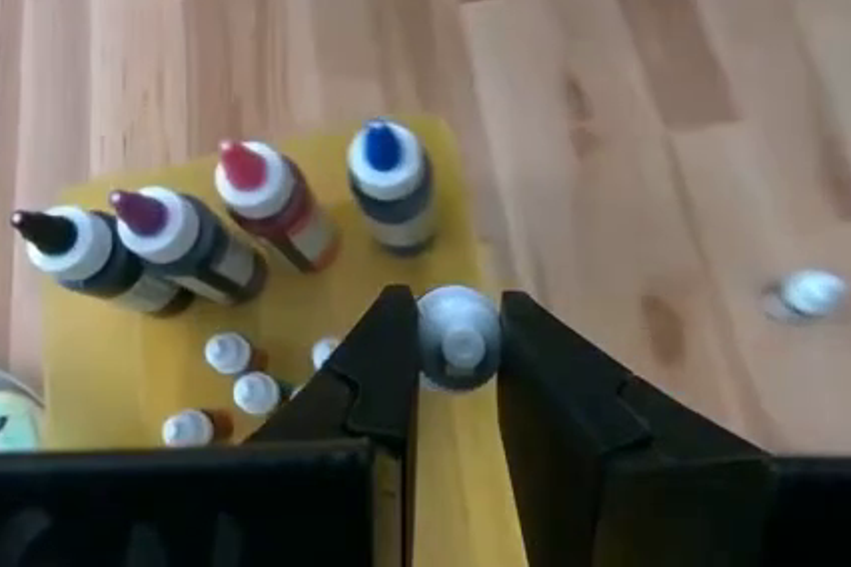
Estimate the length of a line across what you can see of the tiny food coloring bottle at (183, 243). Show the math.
Real span: about 3.1 cm
Edges: (160, 272), (211, 211)
Span in the image = sqrt((211 - 160)^2 + (272 - 211)^2) = 80 px
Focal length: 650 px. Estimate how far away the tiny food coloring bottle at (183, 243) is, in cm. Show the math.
Distance = focal length * real span / span in the image = 650 * 3.1 / 80 = 25.2 cm
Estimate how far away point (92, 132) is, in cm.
36.8
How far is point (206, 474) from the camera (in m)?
0.035
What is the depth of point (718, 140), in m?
0.338
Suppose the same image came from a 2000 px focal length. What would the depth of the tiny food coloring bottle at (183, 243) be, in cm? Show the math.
Distance = focal length * real span / span in the image = 2000 * 3.1 / 80 = 77.5 cm
